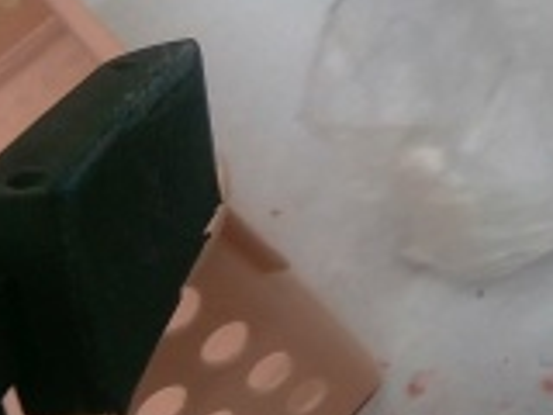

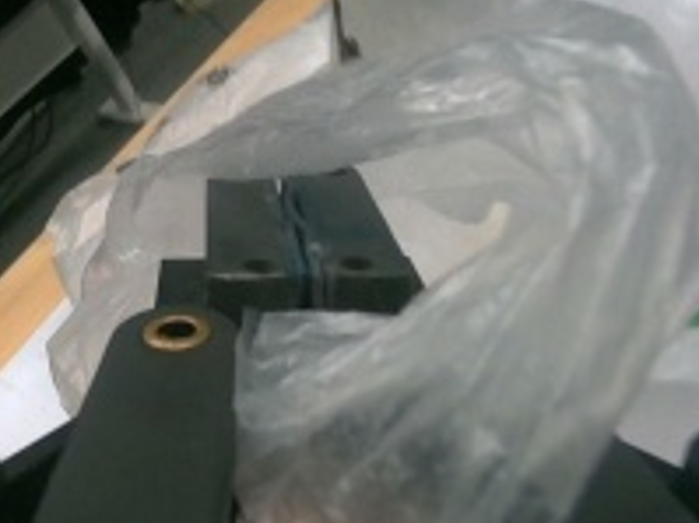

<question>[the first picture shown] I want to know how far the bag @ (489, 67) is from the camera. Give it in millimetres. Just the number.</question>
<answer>218</answer>
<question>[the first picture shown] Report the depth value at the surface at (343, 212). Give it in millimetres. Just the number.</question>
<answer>218</answer>
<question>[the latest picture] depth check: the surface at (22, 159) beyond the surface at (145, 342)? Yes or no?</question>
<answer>yes</answer>
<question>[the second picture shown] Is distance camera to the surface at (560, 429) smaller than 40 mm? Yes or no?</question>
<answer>no</answer>
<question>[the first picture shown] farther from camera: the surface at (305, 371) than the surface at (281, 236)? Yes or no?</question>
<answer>no</answer>
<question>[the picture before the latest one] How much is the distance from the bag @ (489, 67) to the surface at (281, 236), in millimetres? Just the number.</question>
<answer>80</answer>
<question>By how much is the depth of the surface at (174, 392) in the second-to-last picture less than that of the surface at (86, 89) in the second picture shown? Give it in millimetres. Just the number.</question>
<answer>1942</answer>
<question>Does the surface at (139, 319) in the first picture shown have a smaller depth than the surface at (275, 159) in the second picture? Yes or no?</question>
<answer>yes</answer>
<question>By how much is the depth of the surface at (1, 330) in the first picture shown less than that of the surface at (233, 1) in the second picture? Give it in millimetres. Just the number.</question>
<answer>2108</answer>
